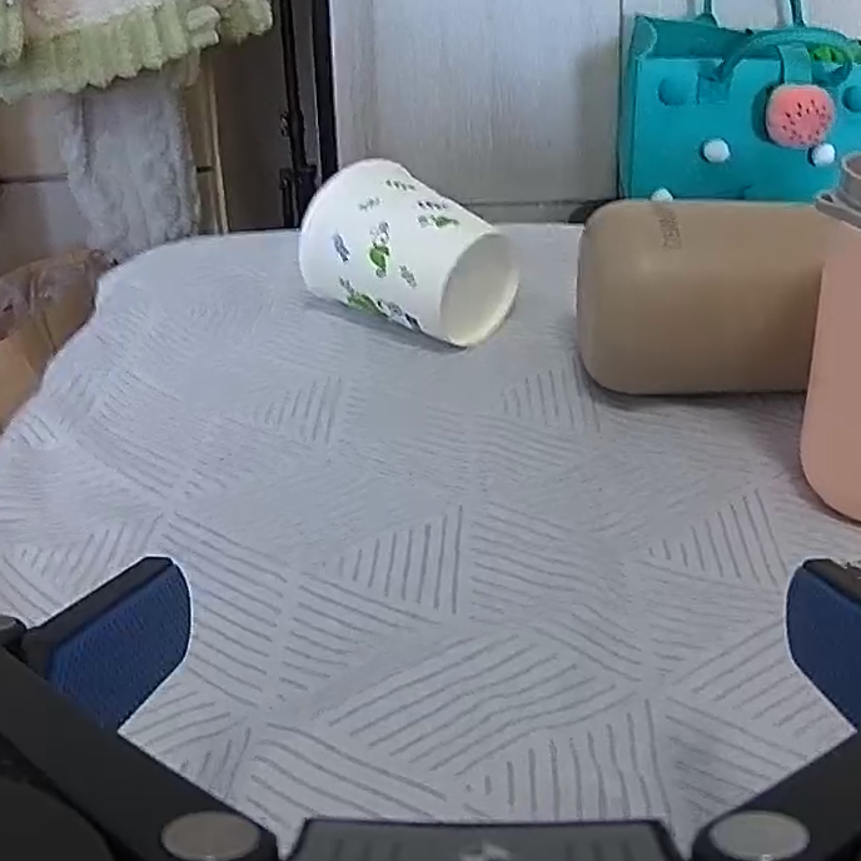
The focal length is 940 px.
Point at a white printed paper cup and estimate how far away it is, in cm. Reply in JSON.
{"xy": [407, 269], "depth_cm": 38.6}
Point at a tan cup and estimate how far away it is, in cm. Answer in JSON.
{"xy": [698, 314], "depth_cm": 33.2}
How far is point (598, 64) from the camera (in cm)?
107.9
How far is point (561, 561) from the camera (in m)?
0.277
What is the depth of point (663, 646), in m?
0.242
